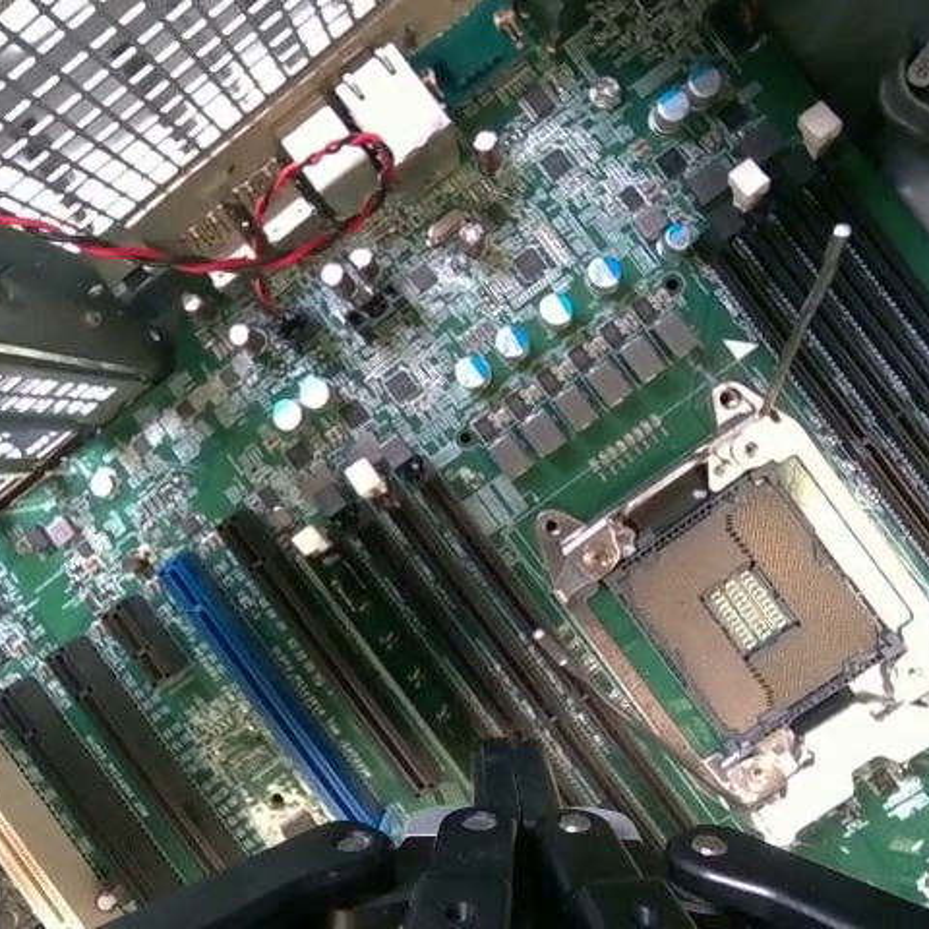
Input: Does a 3.6 cm opening suffice to grasp the silver processor socket across its width? Return a boolean.
Output: false
Input: If you measured straight from the silver processor socket at (759,620) to the green motherboard at (469,388) with a ruler, what would you get?
Output: 10 cm
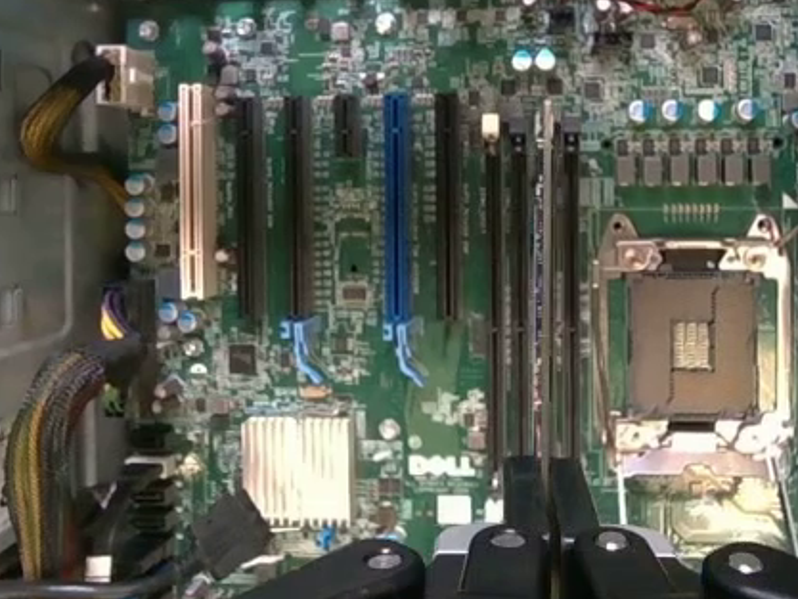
Input: Does a 3.1 cm opening suffice to grasp the heatsink across its width? Return a boolean.
Output: false
Input: If you measured straight from the heatsink at (297,464) to the open processor socket at (693,349) with a ruler, what would you get?
Output: 17 cm
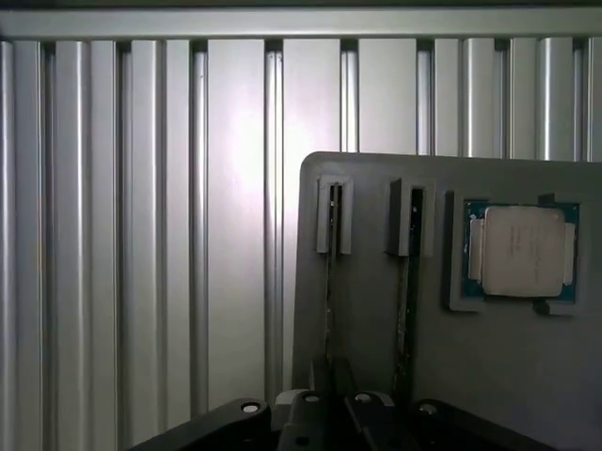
Input: Does a 3.6 cm opening suffice to grasp the processor chip across its width? Return a boolean.
Output: false
Input: If you measured straight from the table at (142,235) to the processor chip at (521,250) with a ruler, what would you get?
Output: 19 cm
